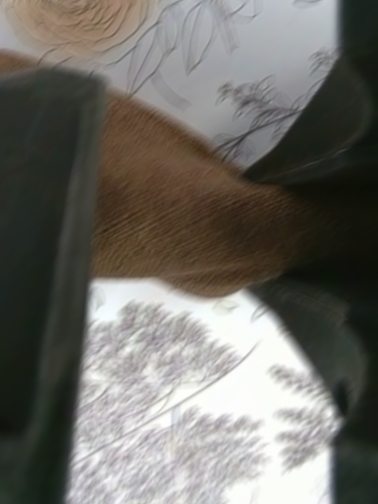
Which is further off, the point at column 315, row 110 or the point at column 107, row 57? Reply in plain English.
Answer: Of the pair the point at column 315, row 110 and the point at column 107, row 57, the one farther out is the point at column 107, row 57.
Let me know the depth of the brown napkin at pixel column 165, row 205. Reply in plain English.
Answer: The depth of the brown napkin at pixel column 165, row 205 is 11.1 centimetres.
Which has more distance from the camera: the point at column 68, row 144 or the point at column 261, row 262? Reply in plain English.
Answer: Comparing how far the point at column 261, row 262 and the point at column 68, row 144 are from the camera, the farther is the point at column 261, row 262.
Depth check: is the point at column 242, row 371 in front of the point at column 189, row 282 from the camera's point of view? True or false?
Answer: false
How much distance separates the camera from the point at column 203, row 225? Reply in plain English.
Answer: From the viewpoint of this photo, the point at column 203, row 225 is 11.4 centimetres away.
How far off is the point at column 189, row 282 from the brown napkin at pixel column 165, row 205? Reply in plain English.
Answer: The brown napkin at pixel column 165, row 205 and the point at column 189, row 282 sit about 2.1 centimetres from each other.
